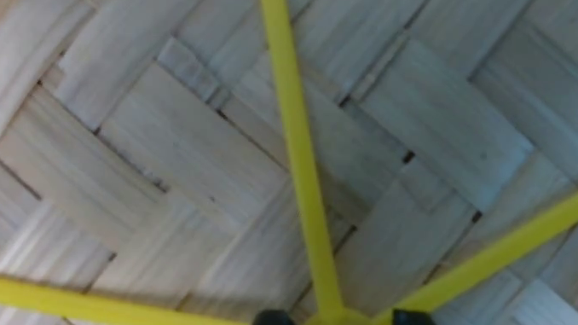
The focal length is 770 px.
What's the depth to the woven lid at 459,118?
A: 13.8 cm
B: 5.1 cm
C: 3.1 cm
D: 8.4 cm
A: 13.8 cm
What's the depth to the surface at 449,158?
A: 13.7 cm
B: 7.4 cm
A: 13.7 cm
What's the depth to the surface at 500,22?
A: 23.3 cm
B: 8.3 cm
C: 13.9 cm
C: 13.9 cm
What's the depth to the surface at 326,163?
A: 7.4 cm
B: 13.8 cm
B: 13.8 cm
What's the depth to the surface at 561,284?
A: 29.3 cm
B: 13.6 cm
B: 13.6 cm
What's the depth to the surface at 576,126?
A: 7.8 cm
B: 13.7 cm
B: 13.7 cm
